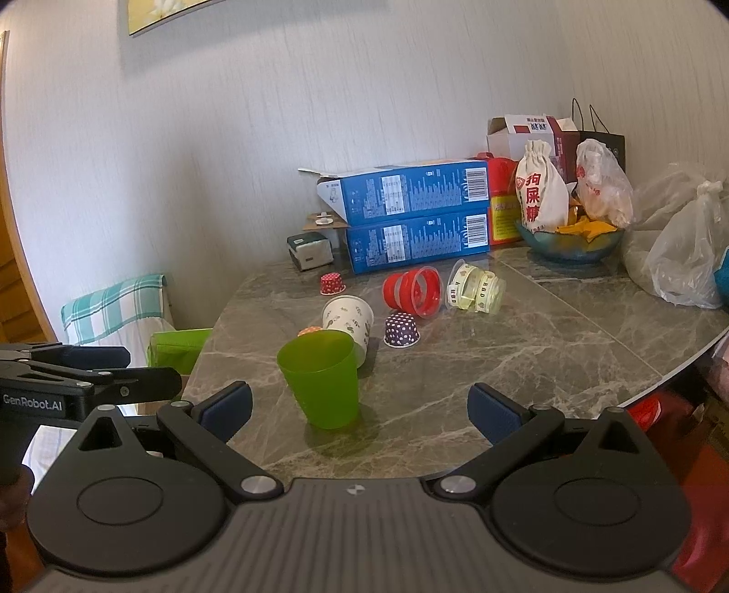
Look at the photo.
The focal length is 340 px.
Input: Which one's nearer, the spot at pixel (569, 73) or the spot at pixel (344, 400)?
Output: spot at pixel (344, 400)
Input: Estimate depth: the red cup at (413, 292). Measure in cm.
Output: 47.7
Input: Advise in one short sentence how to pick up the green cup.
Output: Grip its sides gently so that it doesn't get crushed or tipped over.
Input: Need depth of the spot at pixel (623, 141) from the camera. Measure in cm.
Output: 70.5
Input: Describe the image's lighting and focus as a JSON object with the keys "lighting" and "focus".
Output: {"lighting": "soft indoor light", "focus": "mostly sharp"}
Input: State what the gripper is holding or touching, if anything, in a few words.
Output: Nothing; its jaws are open
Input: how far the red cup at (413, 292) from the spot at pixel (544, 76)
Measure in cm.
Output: 96.1
